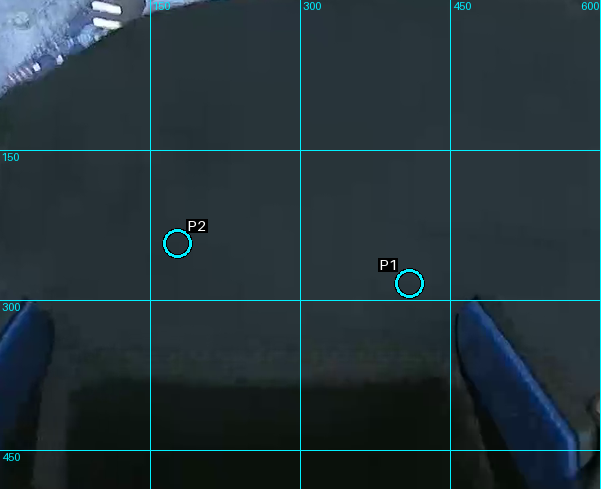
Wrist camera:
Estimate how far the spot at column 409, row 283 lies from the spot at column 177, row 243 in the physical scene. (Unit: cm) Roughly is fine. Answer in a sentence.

The distance from the spot at column 177, row 243 to the spot at column 409, row 283 is 6 cm.

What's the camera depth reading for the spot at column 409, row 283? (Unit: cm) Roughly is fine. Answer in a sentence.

The camera is separated from the spot at column 409, row 283 by 12 cm.

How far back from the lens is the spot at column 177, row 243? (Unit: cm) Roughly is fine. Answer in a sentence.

The spot at column 177, row 243 lies at roughly 12 cm from the camera.

